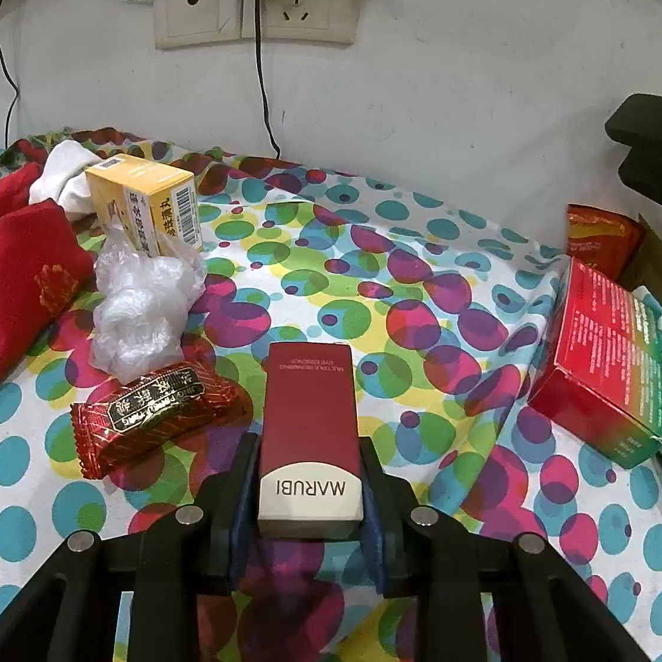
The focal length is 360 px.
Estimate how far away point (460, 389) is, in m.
0.149
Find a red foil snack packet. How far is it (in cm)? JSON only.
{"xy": [183, 396], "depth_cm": 12.1}
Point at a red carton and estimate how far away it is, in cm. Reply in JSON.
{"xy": [312, 493], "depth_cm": 9.2}
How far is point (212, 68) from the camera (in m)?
0.222
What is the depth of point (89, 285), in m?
0.182
